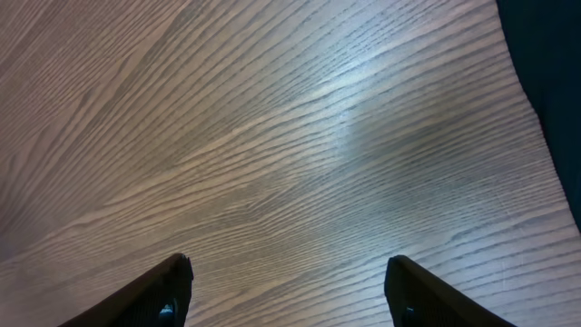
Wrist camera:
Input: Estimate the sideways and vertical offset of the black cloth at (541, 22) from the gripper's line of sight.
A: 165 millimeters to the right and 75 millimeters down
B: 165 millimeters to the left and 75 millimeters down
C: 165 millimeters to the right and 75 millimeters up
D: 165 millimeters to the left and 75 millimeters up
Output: C
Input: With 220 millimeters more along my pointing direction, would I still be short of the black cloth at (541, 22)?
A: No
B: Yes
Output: A
